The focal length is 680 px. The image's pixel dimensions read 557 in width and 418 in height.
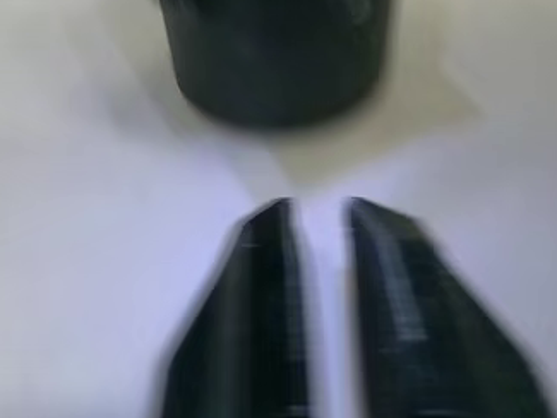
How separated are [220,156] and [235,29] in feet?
0.09

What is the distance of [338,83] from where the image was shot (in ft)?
0.41

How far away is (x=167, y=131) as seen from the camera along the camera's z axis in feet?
0.45

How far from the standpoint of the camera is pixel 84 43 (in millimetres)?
150

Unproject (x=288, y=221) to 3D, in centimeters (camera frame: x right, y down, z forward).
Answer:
(0.1, 0.2, 9.0)

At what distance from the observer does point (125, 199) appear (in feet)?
0.42

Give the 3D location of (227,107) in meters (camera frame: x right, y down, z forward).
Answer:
(-0.010, -0.020, 0.131)

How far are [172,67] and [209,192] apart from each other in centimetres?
3.5

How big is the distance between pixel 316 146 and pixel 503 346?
6.9 centimetres

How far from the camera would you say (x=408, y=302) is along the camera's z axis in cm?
7.5

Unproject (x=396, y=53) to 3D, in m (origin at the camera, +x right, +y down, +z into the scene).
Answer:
(0.026, -0.034, 0.147)

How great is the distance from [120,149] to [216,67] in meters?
0.03

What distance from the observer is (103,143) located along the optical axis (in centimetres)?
13.5

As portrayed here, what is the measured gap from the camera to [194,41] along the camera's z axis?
0.394ft

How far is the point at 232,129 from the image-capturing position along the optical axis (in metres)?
0.14

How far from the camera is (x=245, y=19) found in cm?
11.2
